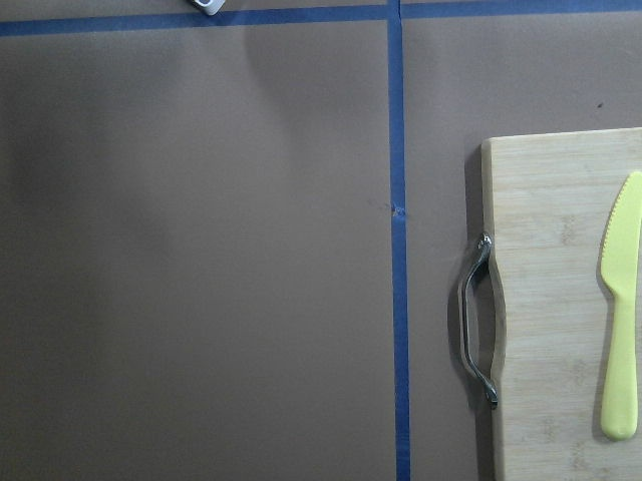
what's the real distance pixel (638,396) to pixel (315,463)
About 220mm
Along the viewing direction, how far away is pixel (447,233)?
About 318mm
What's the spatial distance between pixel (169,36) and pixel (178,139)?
About 70mm
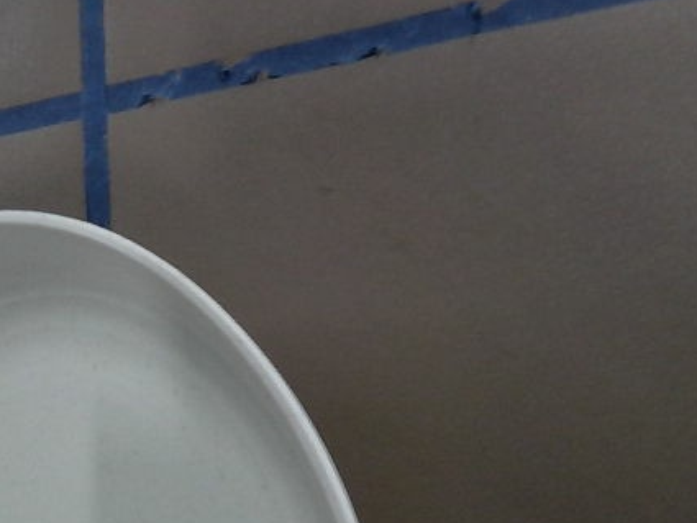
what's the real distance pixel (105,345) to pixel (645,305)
About 137mm
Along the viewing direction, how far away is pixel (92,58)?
About 257mm
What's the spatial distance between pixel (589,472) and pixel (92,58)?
About 202mm
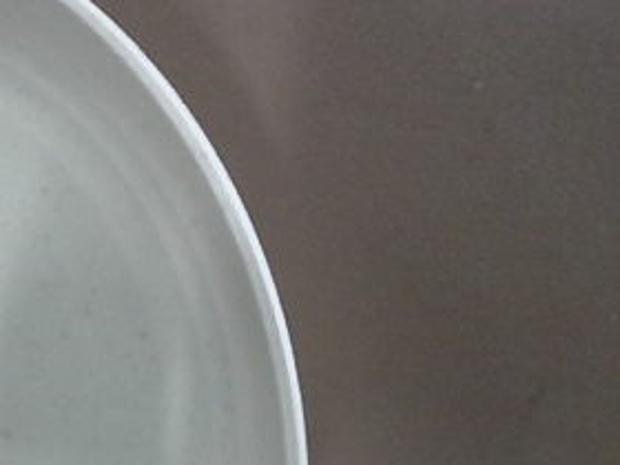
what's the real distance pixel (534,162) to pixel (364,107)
About 31mm
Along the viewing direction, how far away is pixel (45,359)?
About 188mm
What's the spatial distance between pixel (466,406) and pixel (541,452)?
About 15mm
